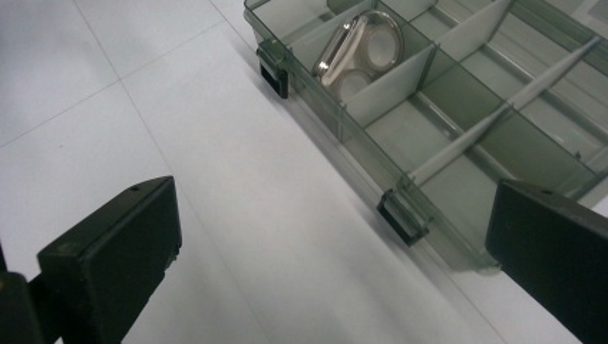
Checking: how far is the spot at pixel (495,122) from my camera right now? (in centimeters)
15.8 centimeters

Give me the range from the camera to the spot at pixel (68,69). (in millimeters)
238 millimeters

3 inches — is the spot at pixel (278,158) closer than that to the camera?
no

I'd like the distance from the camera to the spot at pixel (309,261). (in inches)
6.6 inches

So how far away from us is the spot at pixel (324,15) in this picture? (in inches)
9.2 inches

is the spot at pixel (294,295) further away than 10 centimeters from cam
yes

